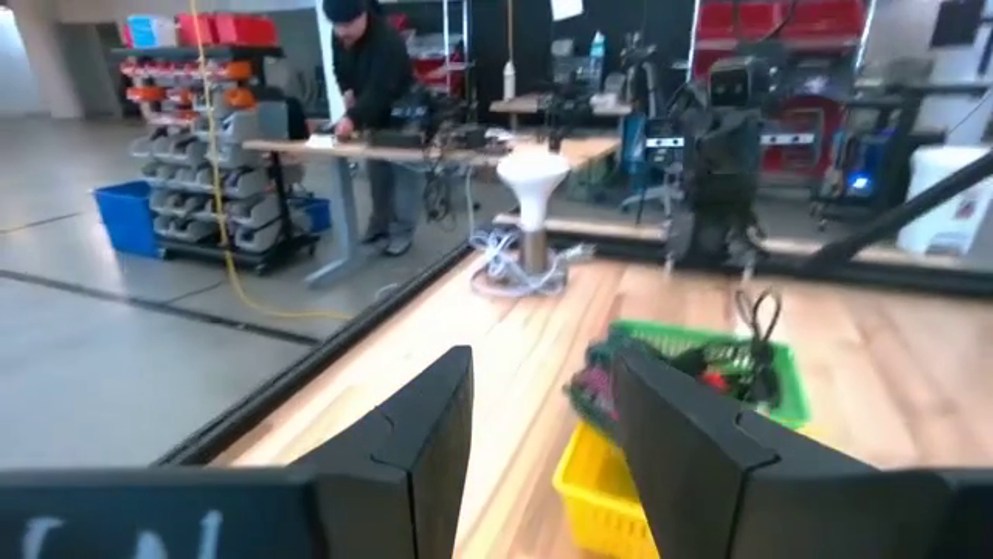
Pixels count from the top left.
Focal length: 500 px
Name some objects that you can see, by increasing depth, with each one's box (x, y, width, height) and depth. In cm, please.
1. yellow plastic bin: [552, 422, 107, 137]; 35.5 cm
2. green plastic basket: [610, 320, 200, 110]; 36.4 cm
3. black cable: [734, 289, 48, 118]; 41.2 cm
4. wooden desk: [216, 256, 777, 303]; 48.2 cm
5. white light bulb: [496, 149, 73, 84]; 62.9 cm
6. white cable: [469, 230, 124, 68]; 68.2 cm
7. wooden desk: [244, 137, 375, 150]; 213.9 cm
8. red storage bin: [216, 14, 62, 33]; 253.5 cm
9. red storage bin: [177, 14, 42, 33]; 256.9 cm
10. gray storage bin: [223, 168, 45, 31]; 279.2 cm
11. gray storage bin: [234, 220, 47, 33]; 297.0 cm
12. white plastic bucket: [897, 146, 96, 110]; 298.1 cm
13. blue plastic bin: [93, 180, 68, 78]; 319.6 cm
14. blue plastic bin: [293, 197, 39, 36]; 341.7 cm
15. clear plastic bottle: [590, 31, 15, 59]; 436.3 cm

